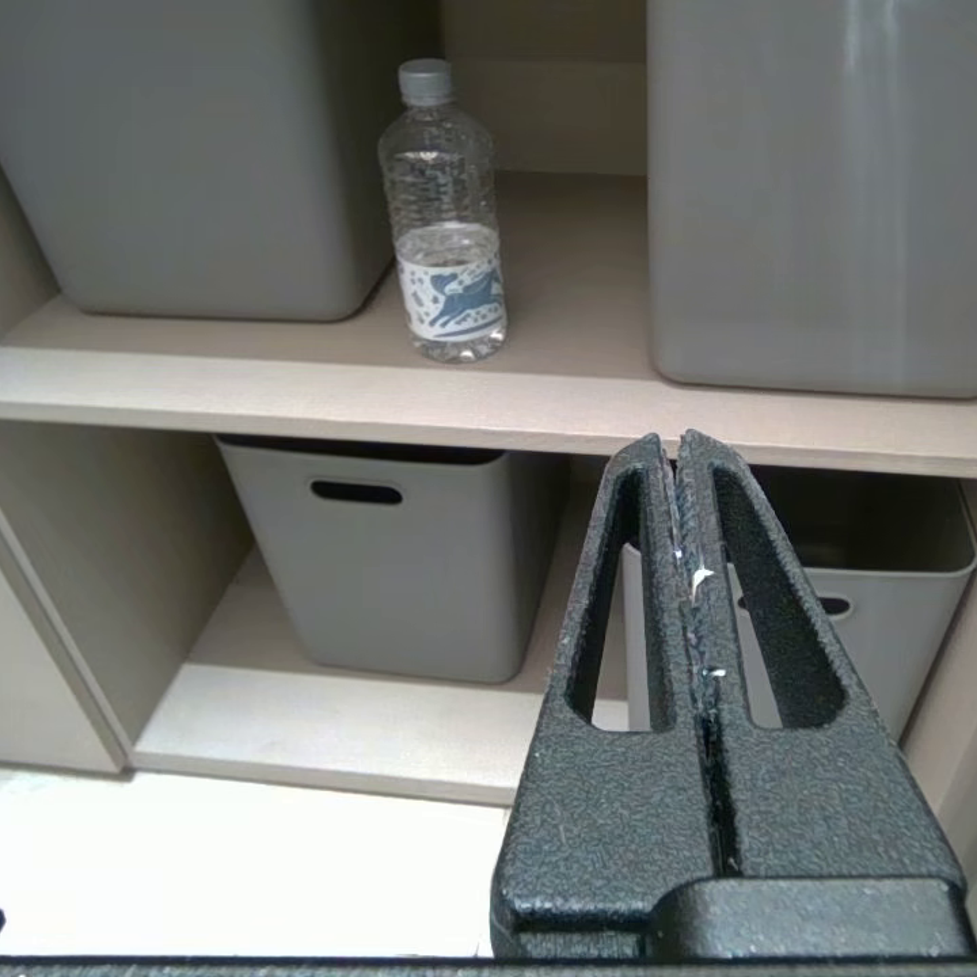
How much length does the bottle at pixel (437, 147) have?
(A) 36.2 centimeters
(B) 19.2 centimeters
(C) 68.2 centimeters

(B) 19.2 centimeters

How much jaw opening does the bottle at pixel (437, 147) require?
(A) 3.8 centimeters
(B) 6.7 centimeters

(B) 6.7 centimeters

